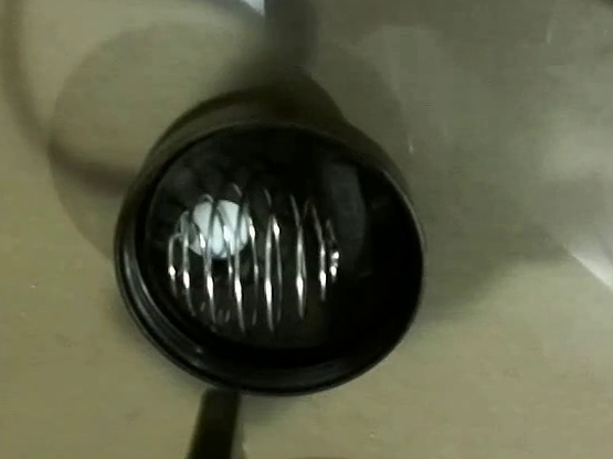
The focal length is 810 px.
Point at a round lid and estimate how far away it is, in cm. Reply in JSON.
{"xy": [415, 262], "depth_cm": 24.4}
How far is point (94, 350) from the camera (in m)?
0.327
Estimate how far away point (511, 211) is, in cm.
28.5
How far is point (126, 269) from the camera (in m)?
0.249
